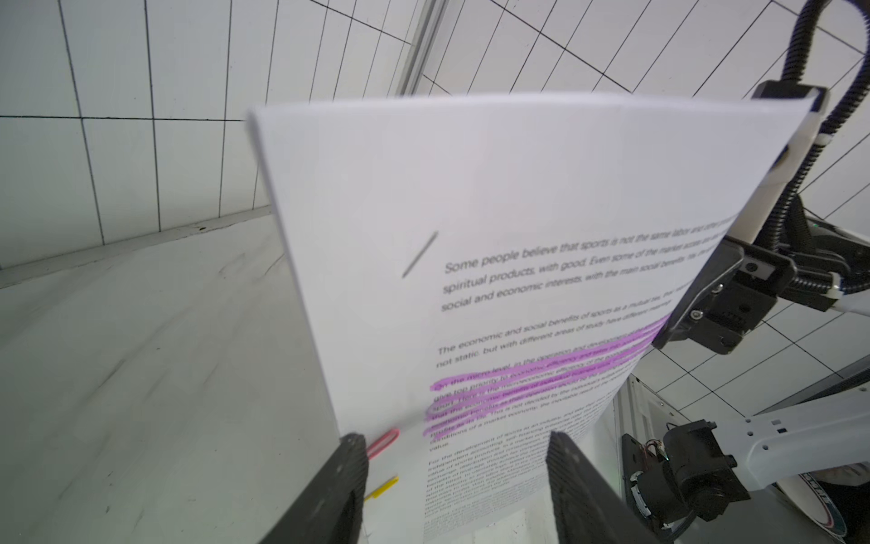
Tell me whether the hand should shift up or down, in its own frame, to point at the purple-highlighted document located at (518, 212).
The gripper should go up.
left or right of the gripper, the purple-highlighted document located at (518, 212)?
Right, I think.
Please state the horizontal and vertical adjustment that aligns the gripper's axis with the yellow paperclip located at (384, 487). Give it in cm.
Move 2.8 centimetres to the left and 4.4 centimetres down.
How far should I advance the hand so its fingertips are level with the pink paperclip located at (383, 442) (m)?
Something like 0.010 metres.
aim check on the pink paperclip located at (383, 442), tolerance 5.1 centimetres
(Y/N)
Y
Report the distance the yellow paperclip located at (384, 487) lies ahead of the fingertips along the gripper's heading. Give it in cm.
Approximately 1.4 centimetres.
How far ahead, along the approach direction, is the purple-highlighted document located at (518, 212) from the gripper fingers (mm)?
That'd be 11 millimetres.
